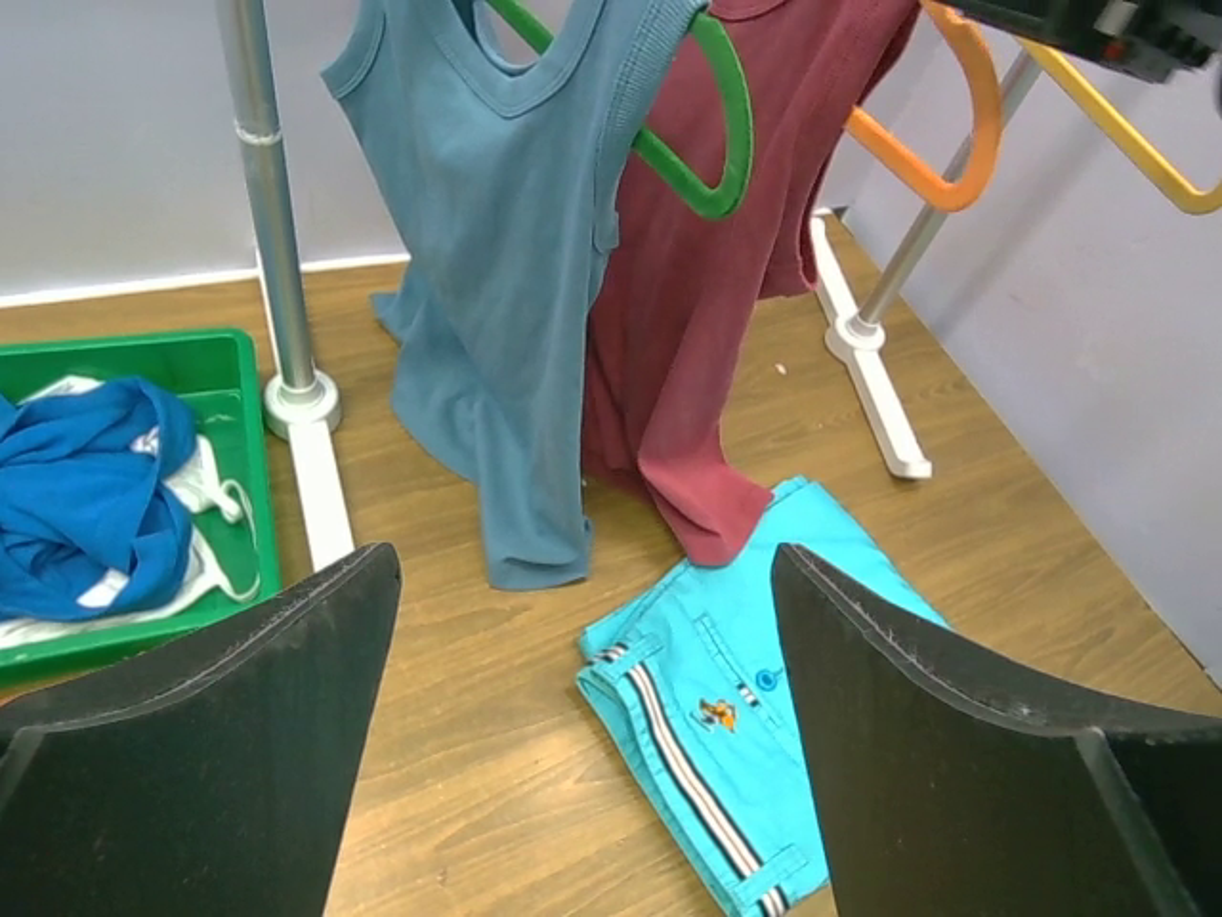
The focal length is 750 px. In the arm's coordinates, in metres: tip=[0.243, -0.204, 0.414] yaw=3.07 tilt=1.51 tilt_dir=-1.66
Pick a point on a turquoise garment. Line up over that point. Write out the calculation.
Turquoise garment: at (499, 157)
Where the gripper would land: (461, 871)
Offset right in the image ~ -0.034 m, after correcting for the viewing angle (in raw pixels, the point is right of the landing spot)
Offset up in the image ~ 0.314 m
Image right, in the arm's axes = (cos(yaw), sin(yaw)) = (cos(3.07), sin(3.07)) = (-0.997, 0.072)
Image up, in the arm's axes = (-sin(yaw), cos(yaw)) = (-0.072, -0.997)
Move = offset right * image right + offset up * image up = -0.034 * (-0.997, 0.072) + 0.314 * (-0.072, -0.997) = (0.011, -0.316) m
New position = tip + move = (0.243, -0.204) + (0.011, -0.316) = (0.254, -0.520) m
Distance to move = sqrt(0.011**2 + (-0.316)**2) = 0.316 m
Already lined up (within 0.02 m)? 0.316 >= 0.02, so no
